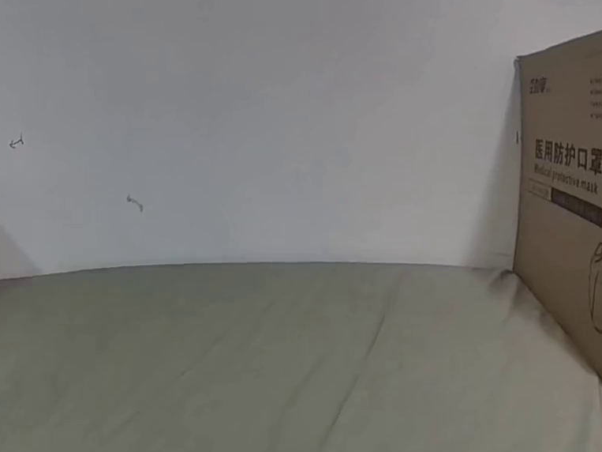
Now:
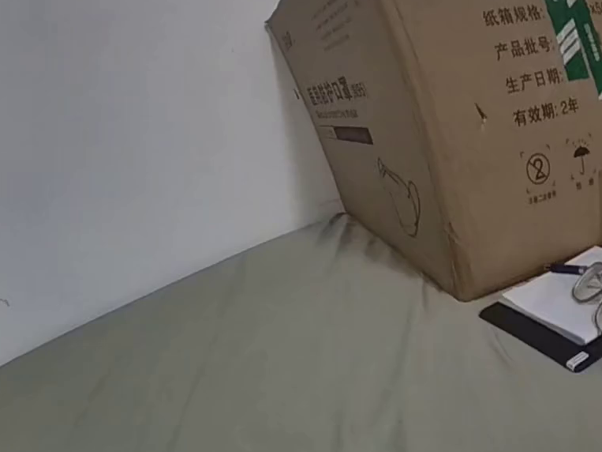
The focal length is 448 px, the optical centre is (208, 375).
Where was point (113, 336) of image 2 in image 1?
[249, 289]
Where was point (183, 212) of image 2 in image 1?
[362, 199]
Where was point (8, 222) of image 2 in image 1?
[179, 128]
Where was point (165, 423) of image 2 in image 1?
[316, 411]
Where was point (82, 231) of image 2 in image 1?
[253, 171]
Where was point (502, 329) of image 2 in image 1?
out of view
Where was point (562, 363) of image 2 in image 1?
out of view
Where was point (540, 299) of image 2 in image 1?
out of view
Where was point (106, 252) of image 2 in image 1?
[267, 202]
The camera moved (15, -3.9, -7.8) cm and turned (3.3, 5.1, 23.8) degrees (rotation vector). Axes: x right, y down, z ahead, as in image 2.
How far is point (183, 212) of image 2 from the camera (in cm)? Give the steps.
In image 1: (362, 199)
Lens distortion: too large to triangulate
Estimated depth ≈ 105.6 cm
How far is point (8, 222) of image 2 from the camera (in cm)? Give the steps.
In image 1: (179, 128)
Lens distortion: too large to triangulate
Estimated depth ≈ 104.8 cm
